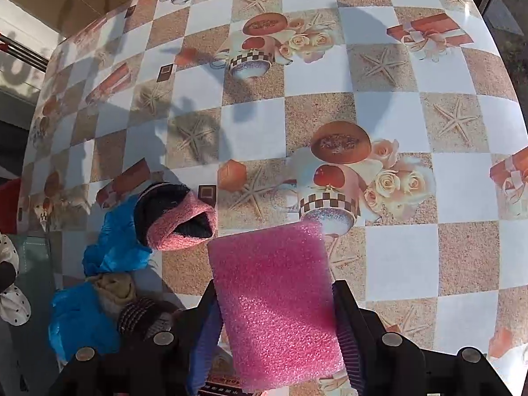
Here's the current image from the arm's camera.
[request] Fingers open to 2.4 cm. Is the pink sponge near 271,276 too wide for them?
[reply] Yep.
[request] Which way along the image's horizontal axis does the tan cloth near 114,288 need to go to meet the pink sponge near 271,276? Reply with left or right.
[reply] right
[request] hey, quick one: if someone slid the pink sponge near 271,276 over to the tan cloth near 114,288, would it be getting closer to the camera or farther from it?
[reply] farther
